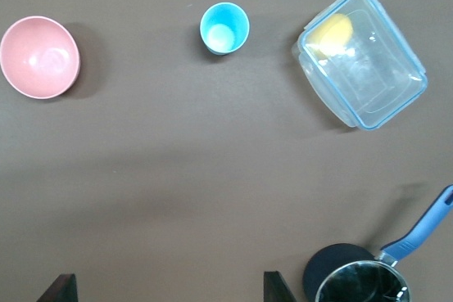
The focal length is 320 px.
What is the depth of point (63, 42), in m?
0.549
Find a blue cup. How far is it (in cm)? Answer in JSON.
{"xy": [224, 24], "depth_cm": 56.0}
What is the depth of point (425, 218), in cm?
52.9
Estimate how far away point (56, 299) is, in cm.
12.6
